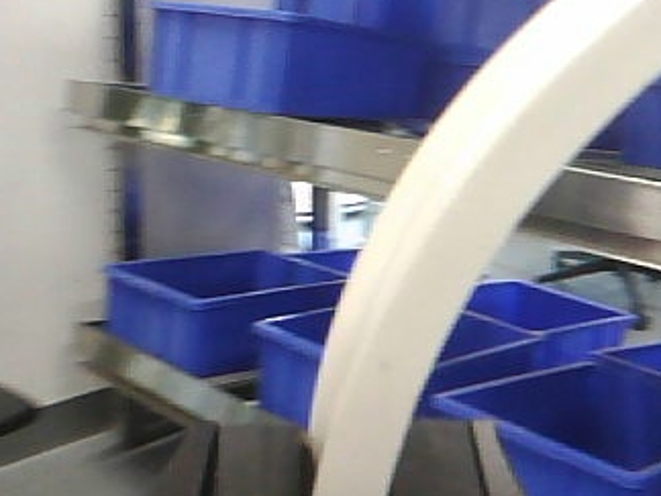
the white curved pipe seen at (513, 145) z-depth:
3.4 inches
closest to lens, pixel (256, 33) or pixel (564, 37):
Pixel (564, 37)
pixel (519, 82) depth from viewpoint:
3.5 inches
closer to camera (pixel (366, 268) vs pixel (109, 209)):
Pixel (366, 268)
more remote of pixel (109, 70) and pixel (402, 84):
Pixel (109, 70)
